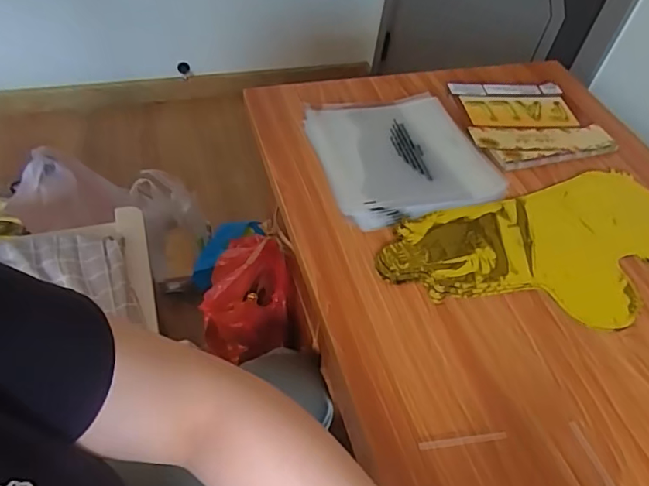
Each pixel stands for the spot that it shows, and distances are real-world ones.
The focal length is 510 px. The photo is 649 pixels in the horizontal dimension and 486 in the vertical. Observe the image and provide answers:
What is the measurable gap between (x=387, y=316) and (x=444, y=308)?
0.207 ft

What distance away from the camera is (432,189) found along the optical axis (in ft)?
2.068

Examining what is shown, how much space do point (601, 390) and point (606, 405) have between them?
1.4 cm

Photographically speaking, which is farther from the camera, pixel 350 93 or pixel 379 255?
pixel 350 93

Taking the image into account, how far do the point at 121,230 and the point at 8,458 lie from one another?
2.563 ft

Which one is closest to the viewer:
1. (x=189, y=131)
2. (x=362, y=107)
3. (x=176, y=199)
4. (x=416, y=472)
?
(x=416, y=472)

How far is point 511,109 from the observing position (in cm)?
75.7

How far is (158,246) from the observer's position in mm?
1369

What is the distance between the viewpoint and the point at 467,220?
60.2 centimetres

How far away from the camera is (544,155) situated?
69.6cm

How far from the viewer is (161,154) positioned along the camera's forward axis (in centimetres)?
184.9

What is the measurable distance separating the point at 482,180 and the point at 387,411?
336 millimetres

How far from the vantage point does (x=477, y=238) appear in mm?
588

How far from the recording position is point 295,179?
641mm

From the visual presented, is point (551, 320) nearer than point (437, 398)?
No

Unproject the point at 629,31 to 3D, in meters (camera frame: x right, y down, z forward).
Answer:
(0.556, -0.387, 0.923)

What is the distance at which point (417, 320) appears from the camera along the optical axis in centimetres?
51.5

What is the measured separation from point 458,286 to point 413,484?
0.212 metres

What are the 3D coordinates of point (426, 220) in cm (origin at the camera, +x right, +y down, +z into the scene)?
(12.1, -2.6, 60.0)

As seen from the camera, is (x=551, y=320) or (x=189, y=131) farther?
(x=189, y=131)

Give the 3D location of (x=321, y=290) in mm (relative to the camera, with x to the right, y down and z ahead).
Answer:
(-4, 49, 521)

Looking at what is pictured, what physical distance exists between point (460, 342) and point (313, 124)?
0.381 metres

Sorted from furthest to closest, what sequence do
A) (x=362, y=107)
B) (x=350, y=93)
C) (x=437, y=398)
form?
1. (x=350, y=93)
2. (x=362, y=107)
3. (x=437, y=398)
